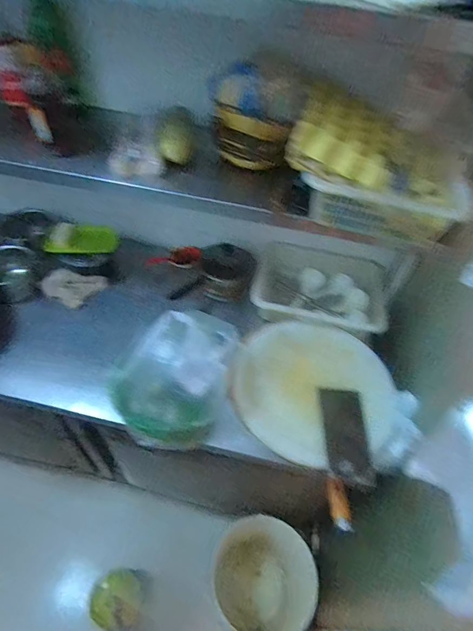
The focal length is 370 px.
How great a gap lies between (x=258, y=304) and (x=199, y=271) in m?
0.20

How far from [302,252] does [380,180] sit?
571 millimetres

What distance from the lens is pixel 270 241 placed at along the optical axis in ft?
3.77

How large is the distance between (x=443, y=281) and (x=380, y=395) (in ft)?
1.04

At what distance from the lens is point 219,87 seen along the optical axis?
706 mm

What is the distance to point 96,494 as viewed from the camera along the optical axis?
140.6 cm

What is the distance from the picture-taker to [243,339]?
937 mm

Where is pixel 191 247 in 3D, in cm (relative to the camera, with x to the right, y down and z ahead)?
(-14.3, -21.8, 117.9)

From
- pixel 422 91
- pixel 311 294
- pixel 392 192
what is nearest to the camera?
pixel 392 192

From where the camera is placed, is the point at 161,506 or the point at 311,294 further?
the point at 161,506

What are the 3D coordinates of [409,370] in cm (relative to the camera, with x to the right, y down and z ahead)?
(41.2, 13.2, 87.3)

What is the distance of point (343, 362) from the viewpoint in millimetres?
917

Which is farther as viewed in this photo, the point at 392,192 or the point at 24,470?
the point at 24,470

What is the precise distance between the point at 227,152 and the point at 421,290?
58.5cm

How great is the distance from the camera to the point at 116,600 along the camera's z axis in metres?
1.21

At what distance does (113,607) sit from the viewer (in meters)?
1.20

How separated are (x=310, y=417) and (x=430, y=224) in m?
0.46

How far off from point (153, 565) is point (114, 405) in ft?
2.96

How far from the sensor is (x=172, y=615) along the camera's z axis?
1.26 meters

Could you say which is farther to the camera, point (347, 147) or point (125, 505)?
point (125, 505)

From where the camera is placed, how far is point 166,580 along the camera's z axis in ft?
4.28

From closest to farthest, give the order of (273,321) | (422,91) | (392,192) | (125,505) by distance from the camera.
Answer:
(392,192) → (422,91) → (273,321) → (125,505)

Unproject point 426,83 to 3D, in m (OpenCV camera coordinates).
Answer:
(0.366, -0.447, 0.708)
